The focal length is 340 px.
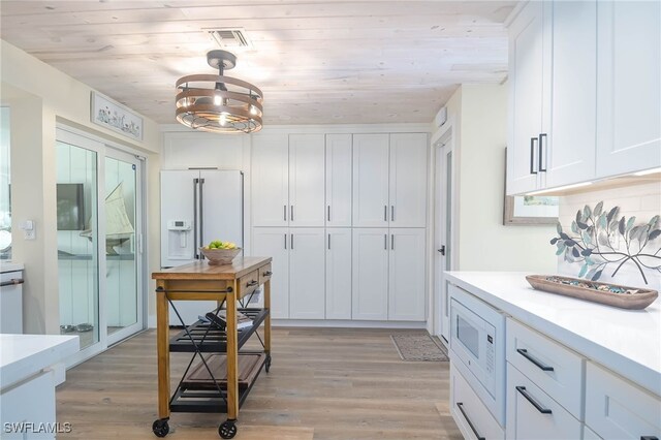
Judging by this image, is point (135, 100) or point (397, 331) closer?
point (135, 100)

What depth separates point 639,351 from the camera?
82 cm

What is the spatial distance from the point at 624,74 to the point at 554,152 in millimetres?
448

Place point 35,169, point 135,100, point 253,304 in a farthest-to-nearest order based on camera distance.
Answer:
point 253,304 → point 135,100 → point 35,169

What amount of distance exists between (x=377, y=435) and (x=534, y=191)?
65.5 inches

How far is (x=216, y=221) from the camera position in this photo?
158 inches

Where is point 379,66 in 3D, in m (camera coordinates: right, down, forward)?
(0.37, -1.16, 2.59)

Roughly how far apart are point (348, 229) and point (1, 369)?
11.8 feet

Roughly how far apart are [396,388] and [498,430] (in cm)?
130

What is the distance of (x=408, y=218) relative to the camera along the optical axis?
4.10 meters

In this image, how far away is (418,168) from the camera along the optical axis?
408 cm

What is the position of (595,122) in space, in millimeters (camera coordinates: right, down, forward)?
(1003, -370, 1303)

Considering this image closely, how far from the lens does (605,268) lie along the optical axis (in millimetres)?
1656

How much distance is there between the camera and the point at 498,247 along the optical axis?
2.83 metres

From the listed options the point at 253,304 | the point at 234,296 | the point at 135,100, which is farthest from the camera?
the point at 253,304

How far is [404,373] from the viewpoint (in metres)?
2.93

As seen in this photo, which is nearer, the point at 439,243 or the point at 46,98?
the point at 46,98

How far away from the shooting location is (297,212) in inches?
165

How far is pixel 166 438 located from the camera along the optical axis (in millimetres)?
2053

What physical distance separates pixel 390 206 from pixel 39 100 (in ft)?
11.0

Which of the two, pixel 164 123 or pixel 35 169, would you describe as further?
pixel 164 123

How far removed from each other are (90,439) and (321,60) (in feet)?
9.33

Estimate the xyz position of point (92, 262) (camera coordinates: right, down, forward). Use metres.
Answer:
(-2.29, 0.41, 3.31)
